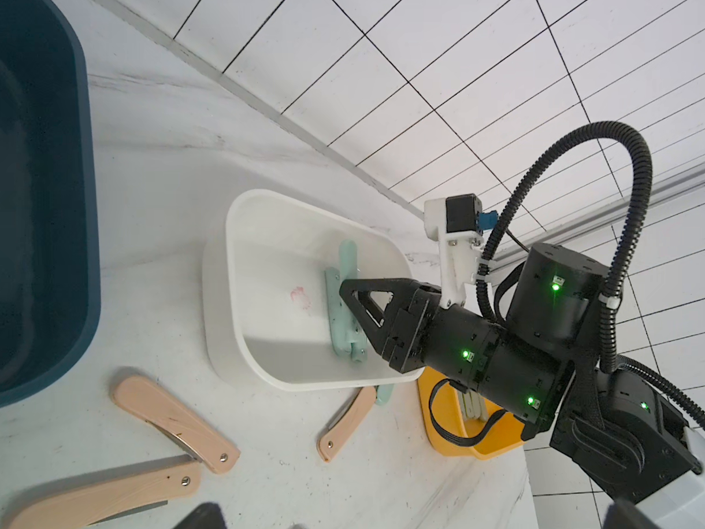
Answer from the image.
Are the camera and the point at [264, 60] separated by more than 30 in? Nope.
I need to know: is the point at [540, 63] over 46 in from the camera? Nope.
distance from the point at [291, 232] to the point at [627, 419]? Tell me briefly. About 12.8 in, straight-line.
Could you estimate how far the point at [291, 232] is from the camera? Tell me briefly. Roughly 16.3 in.
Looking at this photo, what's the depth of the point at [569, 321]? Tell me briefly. Somewhere near 9.5 in.
